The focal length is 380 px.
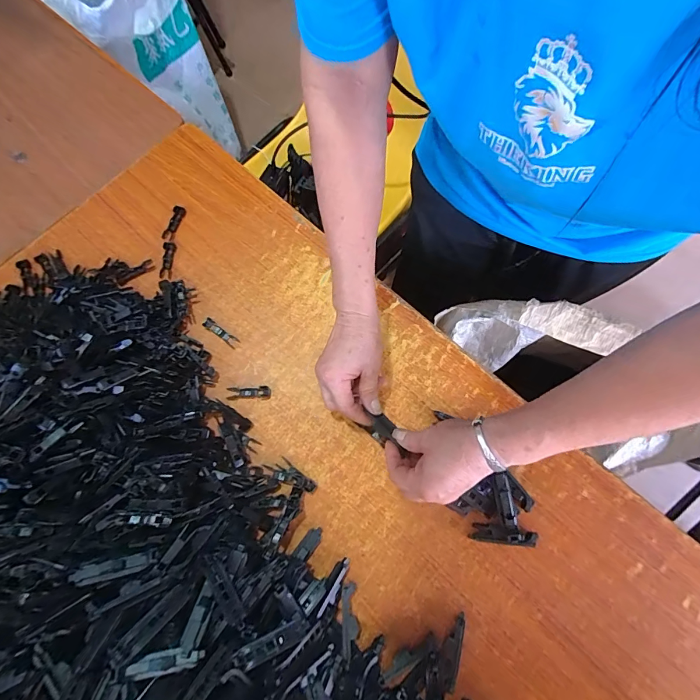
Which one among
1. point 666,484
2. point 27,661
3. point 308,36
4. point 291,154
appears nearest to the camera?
point 308,36

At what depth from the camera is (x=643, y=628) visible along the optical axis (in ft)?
1.367

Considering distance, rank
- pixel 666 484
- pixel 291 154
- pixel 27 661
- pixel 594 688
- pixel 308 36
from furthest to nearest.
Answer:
1. pixel 666 484
2. pixel 291 154
3. pixel 594 688
4. pixel 27 661
5. pixel 308 36

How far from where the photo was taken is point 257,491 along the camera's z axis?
448 millimetres

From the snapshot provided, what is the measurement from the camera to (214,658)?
0.349m

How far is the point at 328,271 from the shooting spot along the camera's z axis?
534mm

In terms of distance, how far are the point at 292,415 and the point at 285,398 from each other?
0.080ft

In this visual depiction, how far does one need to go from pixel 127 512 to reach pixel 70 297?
298 millimetres

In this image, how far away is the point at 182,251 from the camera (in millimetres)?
545

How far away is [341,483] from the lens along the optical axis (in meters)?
0.463

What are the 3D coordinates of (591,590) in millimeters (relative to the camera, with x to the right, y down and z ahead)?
(273, 271, 427)

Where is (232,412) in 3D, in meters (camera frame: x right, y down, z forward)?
(-0.147, 0.078, 0.472)

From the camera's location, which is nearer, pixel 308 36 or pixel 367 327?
pixel 308 36

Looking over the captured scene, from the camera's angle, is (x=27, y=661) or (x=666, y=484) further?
(x=666, y=484)

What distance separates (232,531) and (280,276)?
33.0cm

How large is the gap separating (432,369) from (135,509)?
373 millimetres

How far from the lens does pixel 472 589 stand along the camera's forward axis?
1.410 ft

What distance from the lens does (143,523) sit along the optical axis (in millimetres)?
394

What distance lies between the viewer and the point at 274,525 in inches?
17.20

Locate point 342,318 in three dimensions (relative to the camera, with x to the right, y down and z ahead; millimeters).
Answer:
(-9, -35, 415)

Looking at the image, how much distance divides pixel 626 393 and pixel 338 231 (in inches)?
11.17

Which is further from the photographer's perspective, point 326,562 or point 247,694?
point 326,562

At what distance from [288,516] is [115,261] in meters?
0.423
